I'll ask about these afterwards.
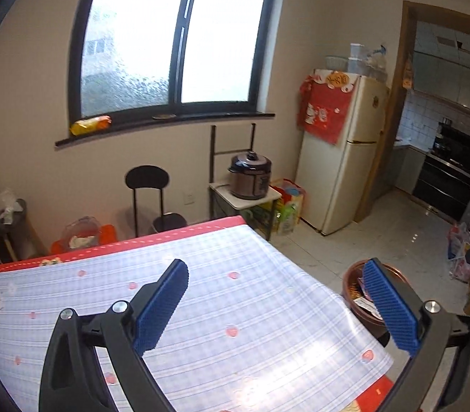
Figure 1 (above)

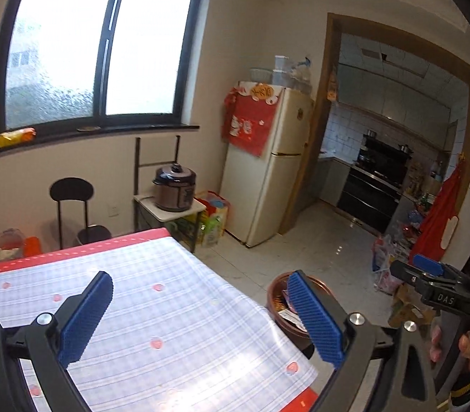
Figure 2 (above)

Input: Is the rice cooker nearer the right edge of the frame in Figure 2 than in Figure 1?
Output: no
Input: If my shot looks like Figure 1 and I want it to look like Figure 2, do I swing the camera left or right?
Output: right
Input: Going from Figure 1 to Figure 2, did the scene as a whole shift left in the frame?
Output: yes
